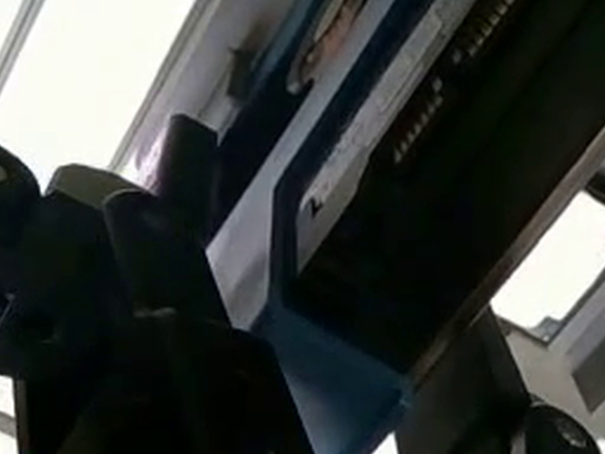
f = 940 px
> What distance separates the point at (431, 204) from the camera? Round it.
About 11 centimetres.
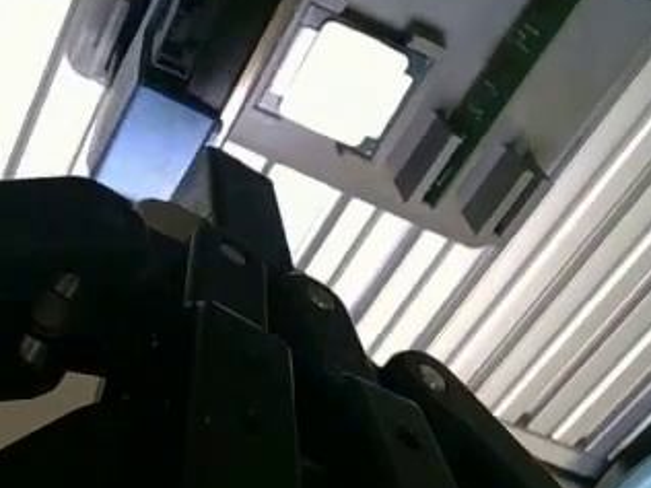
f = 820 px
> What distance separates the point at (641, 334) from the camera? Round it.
About 44 centimetres.
